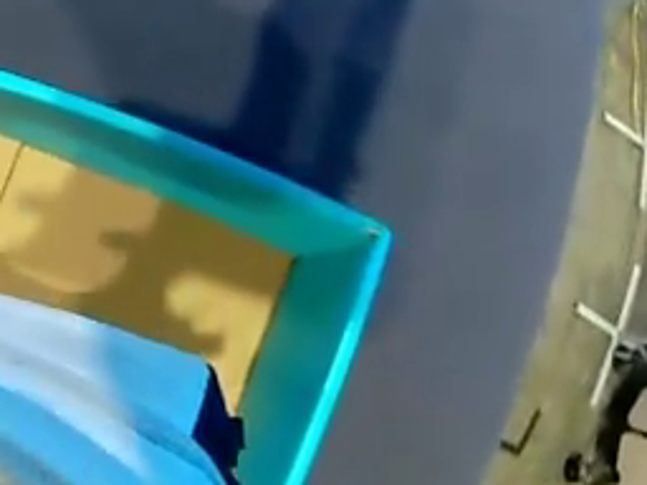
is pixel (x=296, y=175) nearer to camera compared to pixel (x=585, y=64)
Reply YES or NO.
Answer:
YES
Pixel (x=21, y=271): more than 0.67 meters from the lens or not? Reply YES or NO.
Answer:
NO
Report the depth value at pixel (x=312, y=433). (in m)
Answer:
0.242 meters
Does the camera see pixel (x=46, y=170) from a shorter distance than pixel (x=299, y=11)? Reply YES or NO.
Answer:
YES
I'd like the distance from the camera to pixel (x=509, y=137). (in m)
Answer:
0.459 meters
